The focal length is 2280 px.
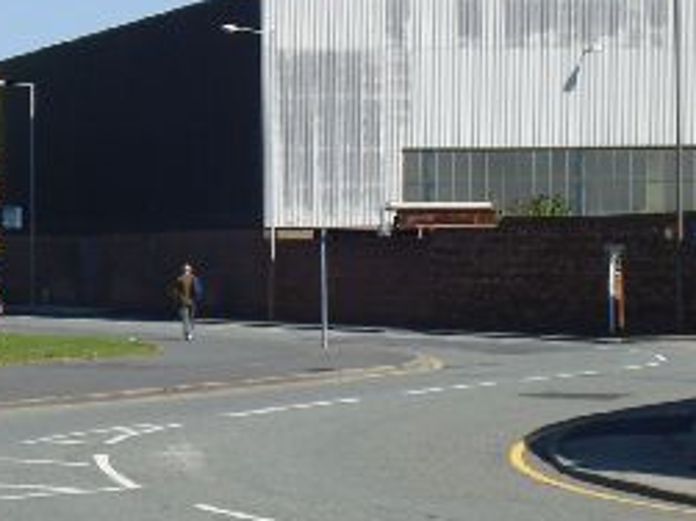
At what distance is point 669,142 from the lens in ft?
241

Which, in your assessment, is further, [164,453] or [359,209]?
[359,209]

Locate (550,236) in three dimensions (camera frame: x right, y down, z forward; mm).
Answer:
(4988, -593, 57050)

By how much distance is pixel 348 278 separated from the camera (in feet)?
217

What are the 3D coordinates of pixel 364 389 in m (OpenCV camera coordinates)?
(0.25, 1.96, 34.98)

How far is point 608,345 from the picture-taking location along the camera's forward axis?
49080 millimetres

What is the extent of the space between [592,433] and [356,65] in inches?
1867

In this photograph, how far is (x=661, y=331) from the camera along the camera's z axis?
5309 cm

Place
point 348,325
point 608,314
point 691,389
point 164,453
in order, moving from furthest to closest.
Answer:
point 348,325, point 608,314, point 691,389, point 164,453

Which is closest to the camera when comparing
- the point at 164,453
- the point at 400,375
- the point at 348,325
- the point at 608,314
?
the point at 164,453

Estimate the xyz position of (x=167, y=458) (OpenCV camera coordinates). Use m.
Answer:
(-1.80, 1.98, 22.90)

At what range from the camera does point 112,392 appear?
111 ft

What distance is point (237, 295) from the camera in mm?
74025

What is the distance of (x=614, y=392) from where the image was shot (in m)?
32.8

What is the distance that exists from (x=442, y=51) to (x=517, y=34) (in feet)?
7.90

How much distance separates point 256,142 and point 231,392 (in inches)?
1436

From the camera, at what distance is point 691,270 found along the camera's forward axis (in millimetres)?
52499

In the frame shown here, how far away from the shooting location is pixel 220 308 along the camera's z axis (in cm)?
7482

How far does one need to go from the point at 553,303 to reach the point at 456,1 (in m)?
17.2

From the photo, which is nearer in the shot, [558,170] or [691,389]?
[691,389]

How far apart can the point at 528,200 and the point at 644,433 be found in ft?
159

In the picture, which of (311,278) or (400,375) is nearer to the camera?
(400,375)

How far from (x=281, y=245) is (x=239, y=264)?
310 cm
